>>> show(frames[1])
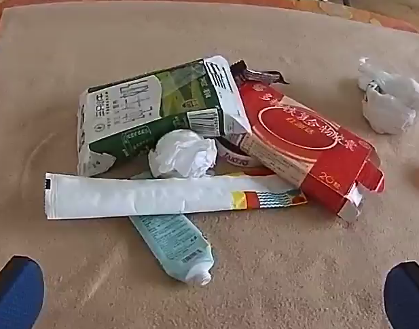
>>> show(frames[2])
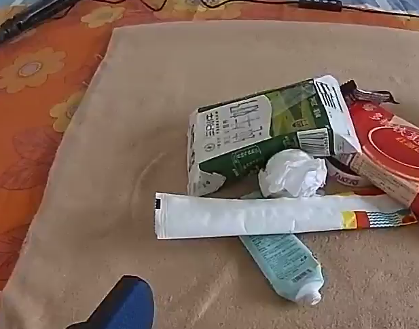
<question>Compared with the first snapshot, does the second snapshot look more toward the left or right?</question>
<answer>Left.</answer>
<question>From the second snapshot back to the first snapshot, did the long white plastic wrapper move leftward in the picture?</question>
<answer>Yes.</answer>
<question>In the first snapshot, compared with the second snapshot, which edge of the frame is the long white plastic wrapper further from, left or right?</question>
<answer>Right.</answer>
